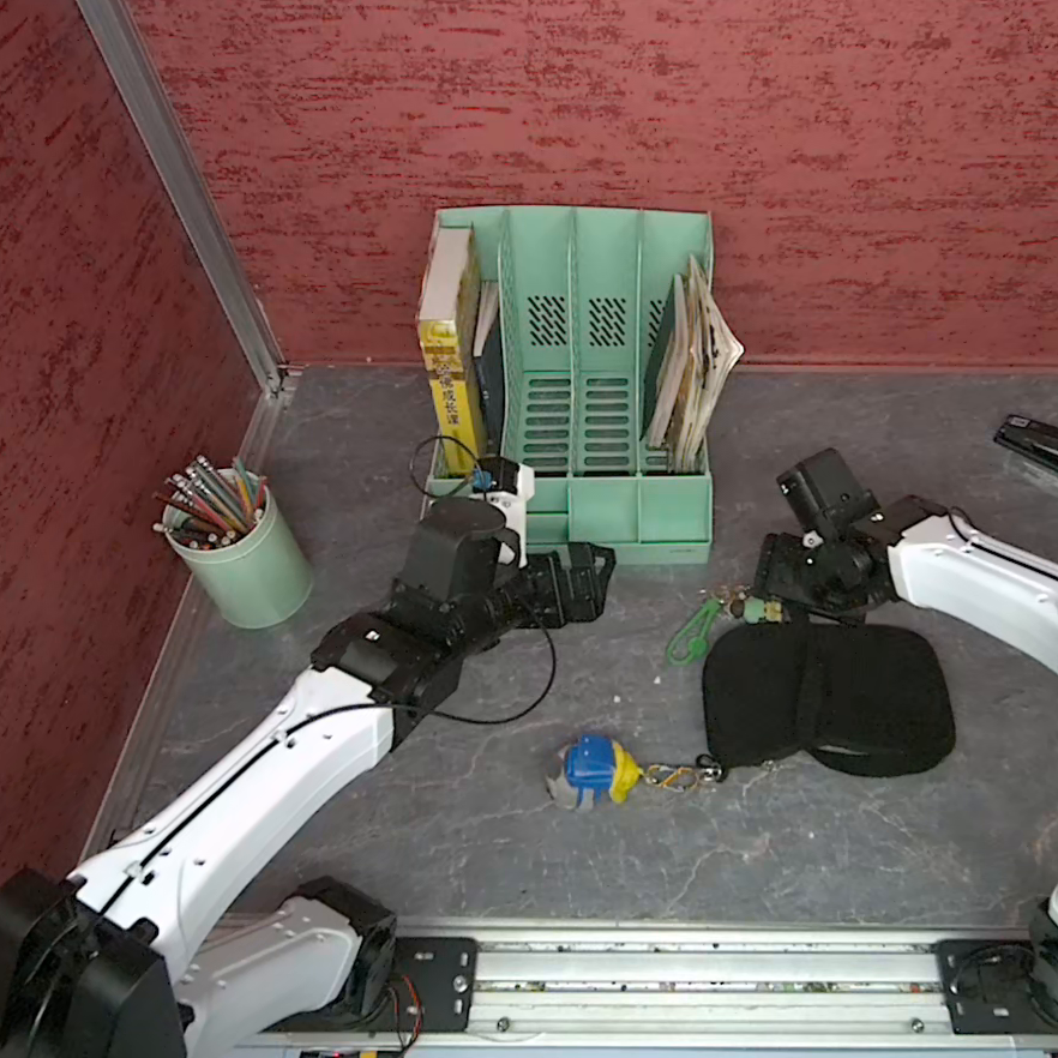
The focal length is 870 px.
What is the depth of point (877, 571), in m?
0.688
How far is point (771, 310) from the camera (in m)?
1.196
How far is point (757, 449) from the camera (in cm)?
114.1
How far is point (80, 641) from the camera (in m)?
0.862
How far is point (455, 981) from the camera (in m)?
0.752
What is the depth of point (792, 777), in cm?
87.3
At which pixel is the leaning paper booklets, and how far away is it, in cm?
(704, 353), 94.9 cm
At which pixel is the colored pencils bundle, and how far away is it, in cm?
(204, 506), 91.0 cm
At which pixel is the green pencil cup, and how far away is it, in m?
(235, 545), 0.860 m
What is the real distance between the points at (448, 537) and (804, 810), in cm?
48.8
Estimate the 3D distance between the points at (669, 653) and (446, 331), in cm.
42.3
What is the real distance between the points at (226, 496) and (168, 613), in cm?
21.8
